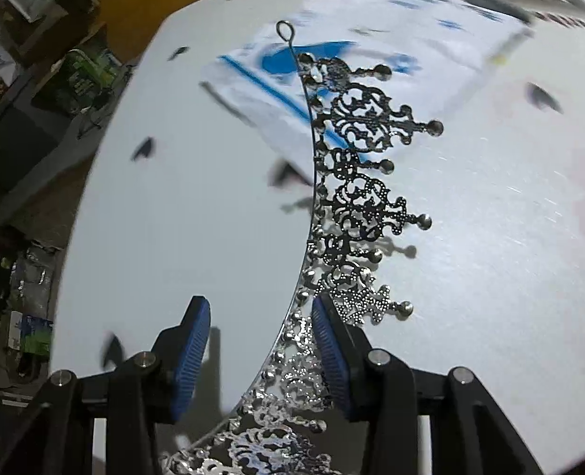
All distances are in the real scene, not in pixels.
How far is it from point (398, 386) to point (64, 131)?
143.8 cm

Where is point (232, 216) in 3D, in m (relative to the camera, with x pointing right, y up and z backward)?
(-0.033, 0.012, -0.158)

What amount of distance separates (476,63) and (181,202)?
0.727ft

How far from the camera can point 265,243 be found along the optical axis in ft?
0.475

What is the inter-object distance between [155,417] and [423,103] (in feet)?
0.616

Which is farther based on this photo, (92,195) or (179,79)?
(179,79)

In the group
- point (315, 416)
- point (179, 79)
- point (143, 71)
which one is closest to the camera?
point (315, 416)

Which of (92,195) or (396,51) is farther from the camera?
(92,195)

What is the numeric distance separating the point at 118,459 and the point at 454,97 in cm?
20.9

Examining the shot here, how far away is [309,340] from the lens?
0.118 metres

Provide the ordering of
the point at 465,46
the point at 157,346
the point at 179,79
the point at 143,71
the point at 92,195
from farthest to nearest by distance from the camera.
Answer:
1. the point at 143,71
2. the point at 179,79
3. the point at 92,195
4. the point at 465,46
5. the point at 157,346

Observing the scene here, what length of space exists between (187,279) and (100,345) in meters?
0.085

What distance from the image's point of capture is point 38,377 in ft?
2.961

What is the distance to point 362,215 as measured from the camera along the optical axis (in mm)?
130

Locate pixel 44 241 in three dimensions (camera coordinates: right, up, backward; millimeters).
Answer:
(-1460, -37, -1255)

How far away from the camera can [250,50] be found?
199 millimetres

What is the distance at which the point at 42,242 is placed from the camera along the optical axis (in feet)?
4.145

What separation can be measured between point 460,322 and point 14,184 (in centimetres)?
184.9

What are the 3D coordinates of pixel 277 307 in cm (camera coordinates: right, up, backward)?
(-0.6, -3.2, -13.0)

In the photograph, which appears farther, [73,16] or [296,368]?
[73,16]

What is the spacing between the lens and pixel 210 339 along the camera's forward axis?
5.22 inches

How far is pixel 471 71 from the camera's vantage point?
0.140 meters

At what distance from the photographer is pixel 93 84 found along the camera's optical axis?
2.810 ft
